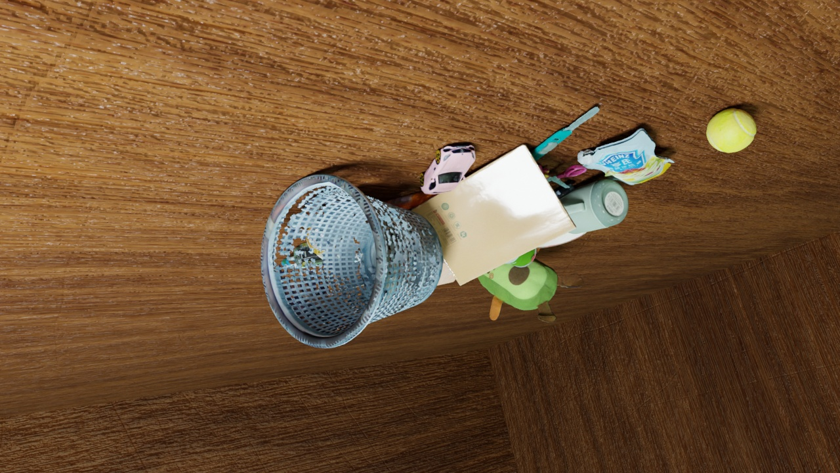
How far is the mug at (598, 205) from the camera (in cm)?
104.9
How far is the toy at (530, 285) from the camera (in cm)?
135.0
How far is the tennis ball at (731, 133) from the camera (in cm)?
89.7
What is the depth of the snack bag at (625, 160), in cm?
96.4
